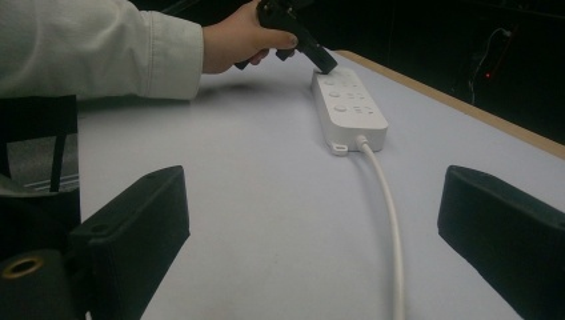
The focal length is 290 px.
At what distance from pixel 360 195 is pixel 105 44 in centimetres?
31.2

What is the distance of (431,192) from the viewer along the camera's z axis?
28.4cm

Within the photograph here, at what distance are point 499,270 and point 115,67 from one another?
0.381 metres

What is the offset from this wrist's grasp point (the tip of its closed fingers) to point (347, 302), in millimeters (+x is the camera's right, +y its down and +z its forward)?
(33, 86, 75)

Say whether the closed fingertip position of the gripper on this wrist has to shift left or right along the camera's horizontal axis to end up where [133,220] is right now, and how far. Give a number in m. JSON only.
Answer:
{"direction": "left", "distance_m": 0.041}

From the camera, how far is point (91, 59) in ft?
1.027

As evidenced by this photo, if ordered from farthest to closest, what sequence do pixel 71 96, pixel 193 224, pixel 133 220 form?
pixel 71 96 > pixel 193 224 > pixel 133 220

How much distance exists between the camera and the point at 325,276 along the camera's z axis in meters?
0.201

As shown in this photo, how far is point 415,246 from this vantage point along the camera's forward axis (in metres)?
0.229

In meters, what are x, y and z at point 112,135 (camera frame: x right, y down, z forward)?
(-0.185, -0.027, 0.315)

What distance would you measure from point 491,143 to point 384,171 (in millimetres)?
184

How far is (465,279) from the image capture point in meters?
0.208

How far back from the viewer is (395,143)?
0.356m

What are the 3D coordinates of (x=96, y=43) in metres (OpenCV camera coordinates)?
(-0.200, -0.125, 0.310)

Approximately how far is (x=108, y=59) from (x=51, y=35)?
0.052 metres

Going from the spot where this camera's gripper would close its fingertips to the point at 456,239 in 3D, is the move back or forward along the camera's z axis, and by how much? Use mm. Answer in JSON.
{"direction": "back", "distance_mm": 27}

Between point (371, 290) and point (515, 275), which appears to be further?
point (371, 290)

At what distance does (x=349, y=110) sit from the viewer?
0.347 meters

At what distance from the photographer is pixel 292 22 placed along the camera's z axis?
373 millimetres

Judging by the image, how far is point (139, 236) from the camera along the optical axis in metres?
0.065

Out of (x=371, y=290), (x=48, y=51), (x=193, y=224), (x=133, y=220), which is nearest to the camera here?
(x=133, y=220)

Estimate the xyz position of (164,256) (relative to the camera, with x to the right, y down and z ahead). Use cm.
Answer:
(-3.1, 2.6, 7.6)

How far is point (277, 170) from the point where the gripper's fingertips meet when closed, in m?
0.181

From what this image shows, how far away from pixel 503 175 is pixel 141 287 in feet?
1.234

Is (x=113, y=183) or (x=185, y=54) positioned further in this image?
(x=185, y=54)

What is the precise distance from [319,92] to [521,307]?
35.7 cm

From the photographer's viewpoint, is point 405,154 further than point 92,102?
No
